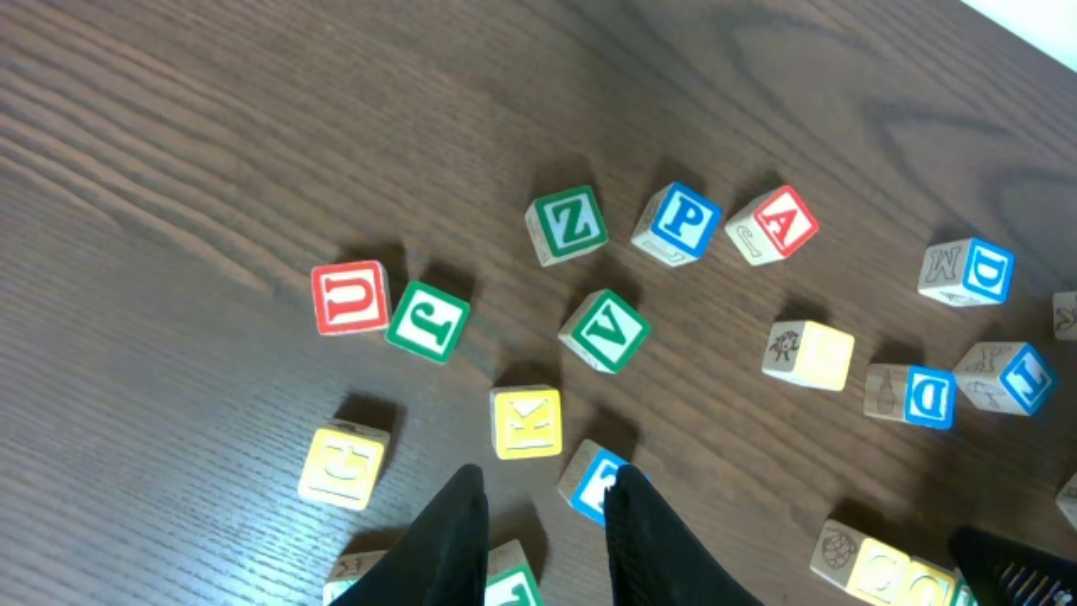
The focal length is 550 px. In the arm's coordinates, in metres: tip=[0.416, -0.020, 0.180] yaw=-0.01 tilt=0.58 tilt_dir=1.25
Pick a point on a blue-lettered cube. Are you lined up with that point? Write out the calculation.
Blue-lettered cube: at (966, 271)
Where the gripper would land: (465, 403)
Offset right in the image: about 0.270 m
Offset up in the image: about 0.074 m
Image right, in the arm's axes = (cos(yaw), sin(yaw)) = (cos(-0.01), sin(-0.01)) = (1.000, -0.010)
Image up, in the arm's axes = (-sin(yaw), cos(yaw)) = (0.010, 1.000)
Move = offset right * image right + offset up * image up = 0.270 * (1.000, -0.010) + 0.074 * (0.010, 1.000) = (0.271, 0.071) m
New position = tip + move = (0.416, -0.020) + (0.271, 0.071) = (0.687, 0.051) m
Distance to move = sqrt(0.271^2 + 0.071^2) = 0.280 m
Lined up (within 0.02 m)? 0.280 >= 0.02, so no
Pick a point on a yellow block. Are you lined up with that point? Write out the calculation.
Yellow block: at (525, 411)
Where the gripper would land: (465, 403)
Offset right in the image: about 0.025 m
Offset up in the image: about -0.001 m
Image right, in the arm's axes = (cos(yaw), sin(yaw)) = (cos(-0.01), sin(-0.01)) = (1.000, -0.010)
Image up, in the arm's axes = (-sin(yaw), cos(yaw)) = (0.010, 1.000)
Move = offset right * image right + offset up * image up = 0.025 * (1.000, -0.010) + (-0.001) * (0.010, 1.000) = (0.025, -0.001) m
New position = tip + move = (0.416, -0.020) + (0.025, -0.001) = (0.441, -0.021) m
Distance to move = sqrt(0.025^2 + (-0.001)^2) = 0.025 m
Lined up (within 0.02 m)? 0.025 >= 0.02, so no
